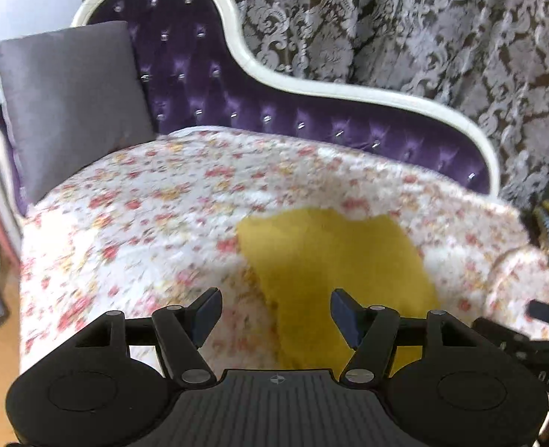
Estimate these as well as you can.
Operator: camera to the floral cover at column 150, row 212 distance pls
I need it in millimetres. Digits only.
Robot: 364
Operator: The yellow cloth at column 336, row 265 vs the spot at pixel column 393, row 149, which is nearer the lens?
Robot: yellow cloth at column 336, row 265
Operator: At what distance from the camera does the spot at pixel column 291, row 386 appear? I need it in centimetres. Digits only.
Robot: 5.7
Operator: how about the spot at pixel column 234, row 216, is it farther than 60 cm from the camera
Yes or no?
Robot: no
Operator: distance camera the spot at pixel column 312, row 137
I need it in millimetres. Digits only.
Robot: 679
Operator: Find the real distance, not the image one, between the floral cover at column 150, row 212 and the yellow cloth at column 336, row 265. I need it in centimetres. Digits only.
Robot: 25.9
